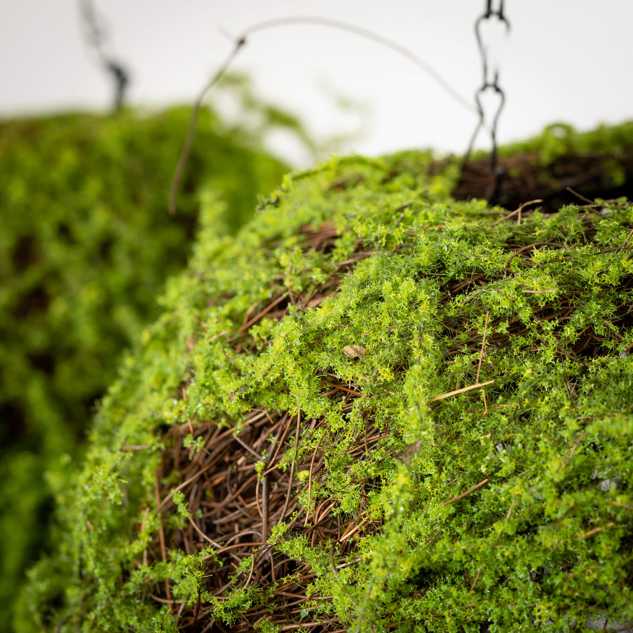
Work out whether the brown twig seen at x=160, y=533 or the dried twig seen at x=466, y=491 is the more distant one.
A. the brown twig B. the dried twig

A.

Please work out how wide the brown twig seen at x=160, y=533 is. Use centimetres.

0.3 cm

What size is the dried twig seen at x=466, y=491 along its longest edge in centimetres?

2.1 cm

